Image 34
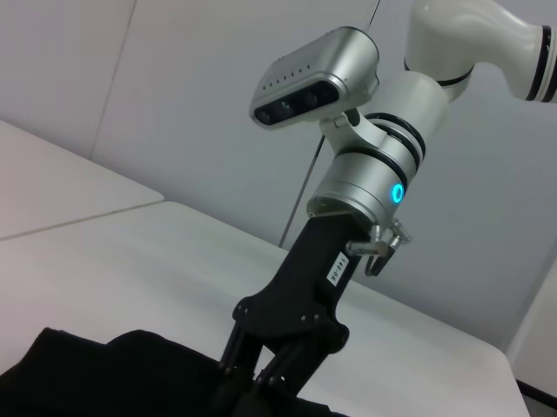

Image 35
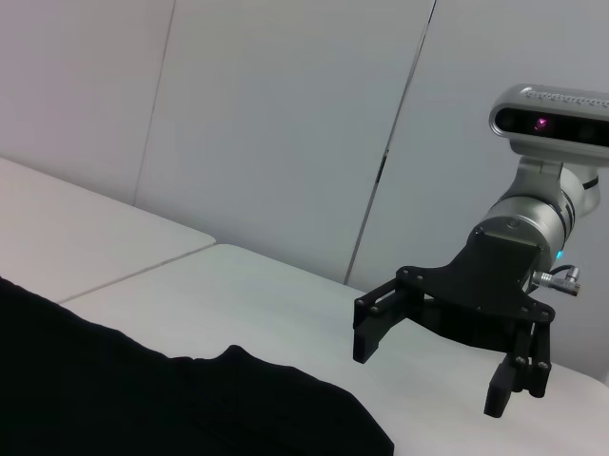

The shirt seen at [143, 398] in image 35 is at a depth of 436 millimeters.
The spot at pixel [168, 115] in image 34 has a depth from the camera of 879 millimeters.
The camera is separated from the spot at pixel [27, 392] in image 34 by 336 millimeters.
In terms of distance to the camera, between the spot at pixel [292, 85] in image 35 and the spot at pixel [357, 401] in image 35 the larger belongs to the spot at pixel [292, 85] in image 35.
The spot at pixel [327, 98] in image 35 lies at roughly 826 millimeters from the camera.
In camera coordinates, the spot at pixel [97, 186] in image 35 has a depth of 949 millimeters.
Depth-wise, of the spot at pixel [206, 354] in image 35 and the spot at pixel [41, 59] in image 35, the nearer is the spot at pixel [206, 354] in image 35.
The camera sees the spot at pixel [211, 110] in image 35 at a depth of 874 millimeters.
